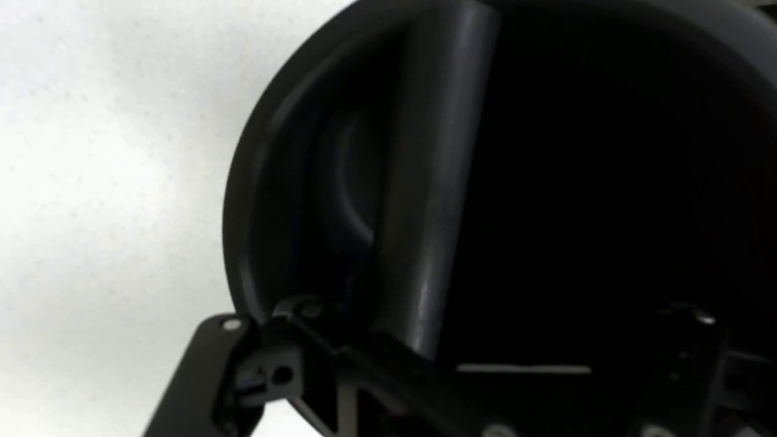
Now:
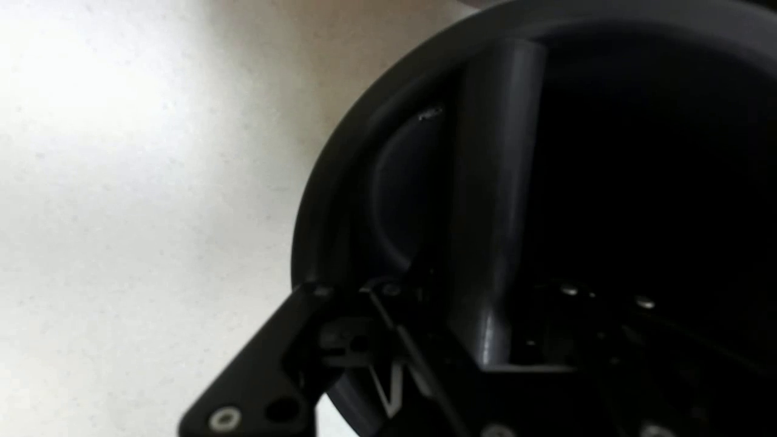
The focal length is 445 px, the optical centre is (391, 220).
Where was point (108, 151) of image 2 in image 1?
[147, 387]
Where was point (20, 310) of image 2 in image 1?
out of view
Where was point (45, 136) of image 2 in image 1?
[93, 385]
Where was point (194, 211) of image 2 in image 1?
hidden
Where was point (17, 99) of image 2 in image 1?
[66, 362]
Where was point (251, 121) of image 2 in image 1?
hidden
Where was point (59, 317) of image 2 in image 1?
out of view
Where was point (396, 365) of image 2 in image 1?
on the gripper
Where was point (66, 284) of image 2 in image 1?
out of view
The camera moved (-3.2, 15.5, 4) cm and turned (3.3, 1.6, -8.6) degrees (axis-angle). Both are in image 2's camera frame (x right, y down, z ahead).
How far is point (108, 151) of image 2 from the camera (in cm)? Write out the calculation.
In image 1: (147, 387)
Lens distortion: small
With the camera's turn undone = (147, 387) rotated by (-3.3, -1.6, 8.6) degrees = (100, 379)
Disparity in y = 379 - 151 = 228 px
Pixels from centre = 379 - 220 = 159 px
Depth = (focal length × move down - pixels from centre × move ahead) / disparity = (445 × 15.5 - 159 × 4) / 228 = (6897.5 - 636) / 228 = 6261.5 / 228 = 27.5 cm
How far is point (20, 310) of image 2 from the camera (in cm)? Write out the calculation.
In image 1: out of view, so can't triangulate
Depth ≈ 30.6 cm
